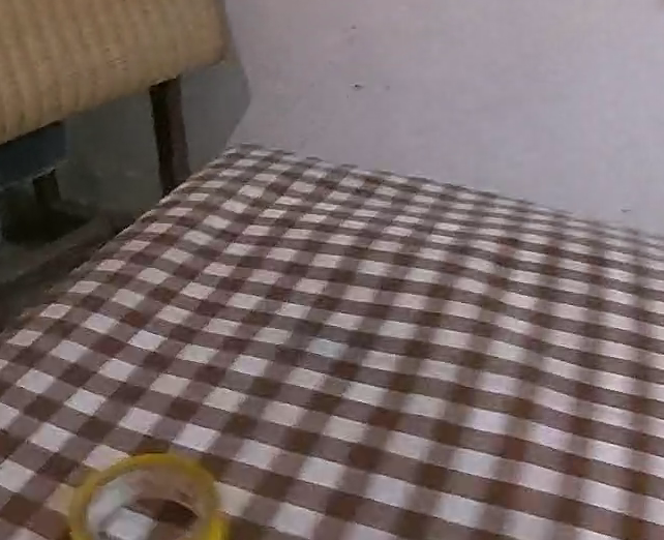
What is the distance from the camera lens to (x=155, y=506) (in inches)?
11.80

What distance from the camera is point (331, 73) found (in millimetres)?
1147

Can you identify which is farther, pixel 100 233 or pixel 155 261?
pixel 100 233

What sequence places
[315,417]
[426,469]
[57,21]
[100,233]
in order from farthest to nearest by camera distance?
[100,233]
[57,21]
[315,417]
[426,469]

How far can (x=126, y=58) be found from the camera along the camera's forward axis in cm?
89.2

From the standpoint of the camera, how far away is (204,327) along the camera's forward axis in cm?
42.2

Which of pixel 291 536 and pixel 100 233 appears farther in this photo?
pixel 100 233

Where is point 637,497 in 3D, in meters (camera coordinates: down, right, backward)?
(0.091, 0.139, -0.311)

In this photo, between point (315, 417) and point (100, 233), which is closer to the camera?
point (315, 417)

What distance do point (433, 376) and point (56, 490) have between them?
0.627 ft

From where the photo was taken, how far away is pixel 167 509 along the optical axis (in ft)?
0.980

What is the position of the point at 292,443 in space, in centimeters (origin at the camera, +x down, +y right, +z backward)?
(7.7, -1.7, -33.7)

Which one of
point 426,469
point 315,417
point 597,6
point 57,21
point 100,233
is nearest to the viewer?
point 426,469

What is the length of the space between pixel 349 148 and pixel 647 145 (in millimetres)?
455

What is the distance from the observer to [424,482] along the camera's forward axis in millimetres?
317

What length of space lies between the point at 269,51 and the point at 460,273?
80.0 cm

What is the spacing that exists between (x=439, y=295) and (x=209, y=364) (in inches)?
5.69

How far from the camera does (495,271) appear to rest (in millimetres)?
481

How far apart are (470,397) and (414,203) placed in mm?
256

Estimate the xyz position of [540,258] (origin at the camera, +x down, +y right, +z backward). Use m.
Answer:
(-0.012, 0.139, -0.501)

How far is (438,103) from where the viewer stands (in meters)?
1.097

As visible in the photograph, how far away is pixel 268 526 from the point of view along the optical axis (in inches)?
11.53

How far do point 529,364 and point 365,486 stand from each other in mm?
128
